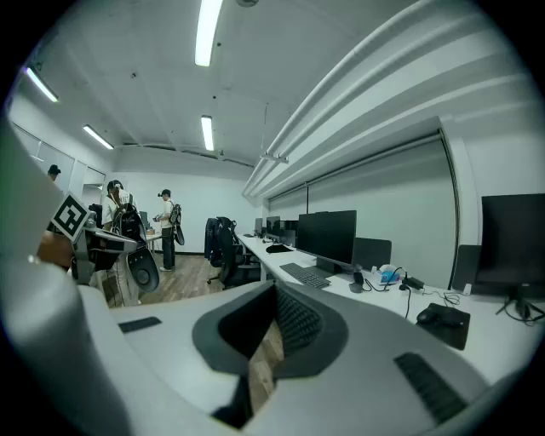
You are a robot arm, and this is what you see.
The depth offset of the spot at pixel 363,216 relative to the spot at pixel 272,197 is -2.45 m.
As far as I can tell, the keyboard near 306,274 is 0.81 m from the camera.
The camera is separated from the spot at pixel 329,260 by 0.80 m.
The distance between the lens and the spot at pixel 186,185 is 3.76 m.
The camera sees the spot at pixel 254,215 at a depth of 4.54 m.
